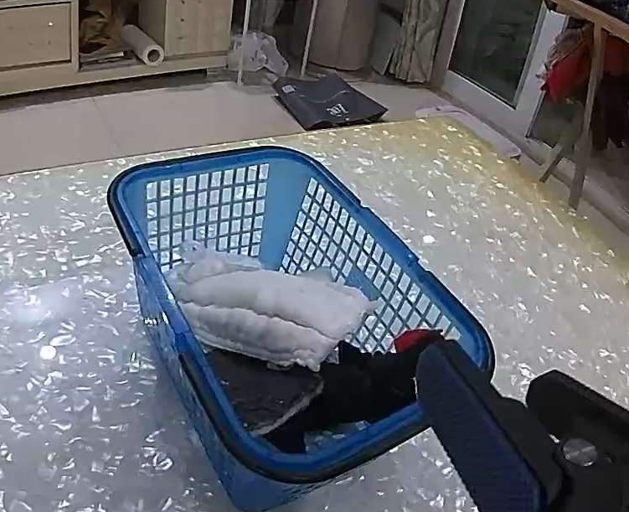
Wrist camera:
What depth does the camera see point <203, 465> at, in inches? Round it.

14 inches.

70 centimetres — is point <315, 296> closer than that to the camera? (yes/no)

Yes.

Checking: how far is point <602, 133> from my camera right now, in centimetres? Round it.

100 centimetres.

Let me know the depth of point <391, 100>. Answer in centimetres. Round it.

208 centimetres.

